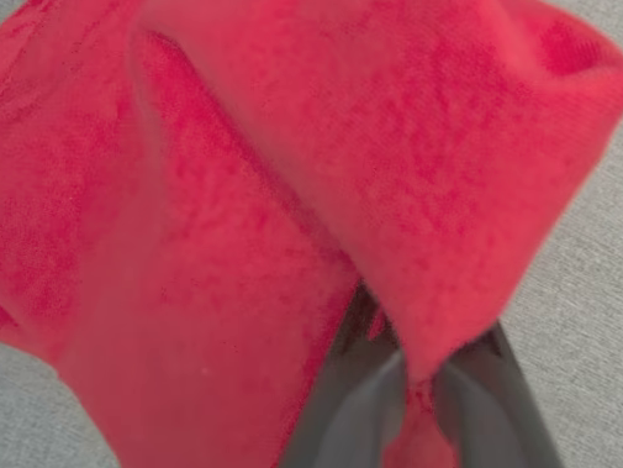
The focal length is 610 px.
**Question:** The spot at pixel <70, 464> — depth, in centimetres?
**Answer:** That's 23.1 cm.

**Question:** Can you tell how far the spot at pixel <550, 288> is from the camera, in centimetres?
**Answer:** That's 22.1 cm.

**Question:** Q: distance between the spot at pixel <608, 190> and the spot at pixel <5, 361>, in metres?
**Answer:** That's roughly 0.231 m.

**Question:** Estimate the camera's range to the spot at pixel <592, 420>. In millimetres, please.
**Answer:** Roughly 218 mm from the viewpoint.

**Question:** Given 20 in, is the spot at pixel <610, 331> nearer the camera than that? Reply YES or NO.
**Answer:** YES

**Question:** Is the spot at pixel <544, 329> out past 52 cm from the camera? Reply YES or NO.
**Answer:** NO

